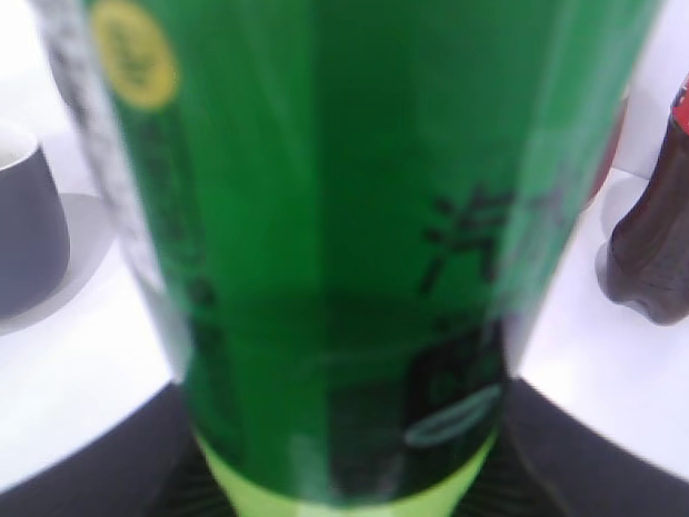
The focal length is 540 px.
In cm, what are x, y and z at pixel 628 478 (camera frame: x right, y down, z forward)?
(3.2, 2.5, 6.3)

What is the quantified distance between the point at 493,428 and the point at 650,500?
0.073ft

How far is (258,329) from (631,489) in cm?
4.4

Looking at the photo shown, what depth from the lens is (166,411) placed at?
81mm

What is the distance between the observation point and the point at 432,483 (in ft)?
0.256

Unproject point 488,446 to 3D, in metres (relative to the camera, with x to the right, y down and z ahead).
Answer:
(0.020, 0.025, 0.075)

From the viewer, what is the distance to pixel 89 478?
65mm

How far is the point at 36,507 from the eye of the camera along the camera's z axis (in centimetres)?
5.9

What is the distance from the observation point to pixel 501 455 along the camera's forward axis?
0.233 ft

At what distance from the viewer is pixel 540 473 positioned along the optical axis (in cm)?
6.4

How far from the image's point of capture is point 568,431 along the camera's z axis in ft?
0.244

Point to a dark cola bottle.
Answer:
(665,225)

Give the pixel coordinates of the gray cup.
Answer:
(26, 229)

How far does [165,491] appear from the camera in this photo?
0.062m
